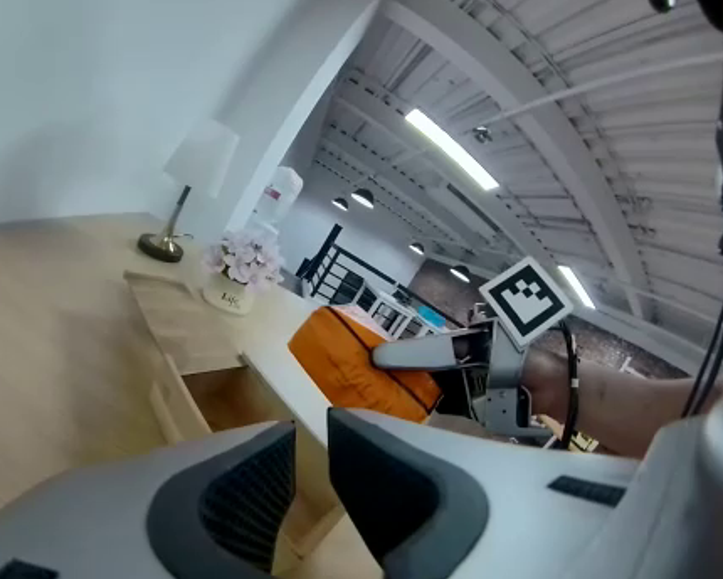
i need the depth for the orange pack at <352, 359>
~25.3 cm.
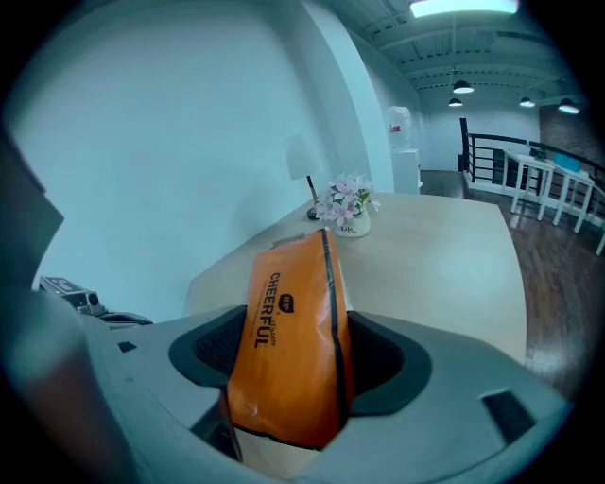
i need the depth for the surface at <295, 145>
~51.0 cm.
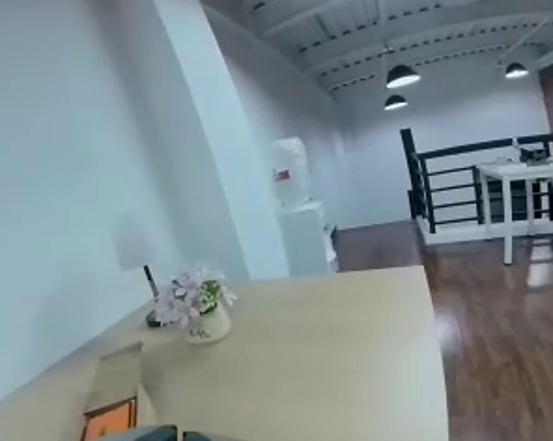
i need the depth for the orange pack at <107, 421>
~28.9 cm.
